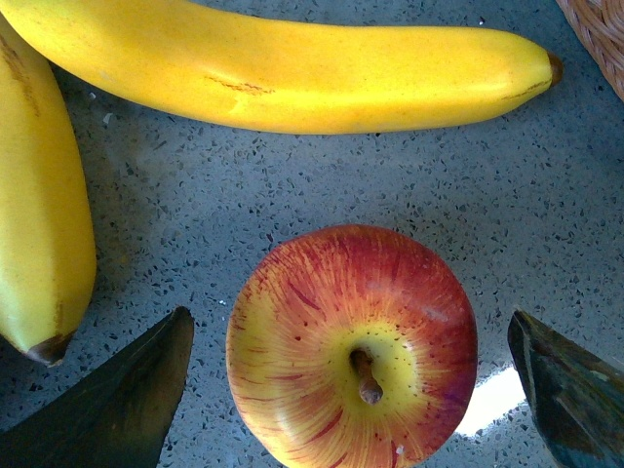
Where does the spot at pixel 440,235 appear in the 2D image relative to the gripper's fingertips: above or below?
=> Above.
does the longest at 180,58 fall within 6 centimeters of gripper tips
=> No.
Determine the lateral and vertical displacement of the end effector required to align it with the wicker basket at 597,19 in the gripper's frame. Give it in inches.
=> Right: 5.0 inches / up: 2.7 inches.
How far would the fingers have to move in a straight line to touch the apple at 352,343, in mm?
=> 6 millimeters.
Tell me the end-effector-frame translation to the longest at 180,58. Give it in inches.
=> Left: 2.0 inches / up: 2.3 inches / forward: 2.3 inches.
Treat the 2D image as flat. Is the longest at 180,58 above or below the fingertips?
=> Above.
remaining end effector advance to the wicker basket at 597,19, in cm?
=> 13.5 centimeters.
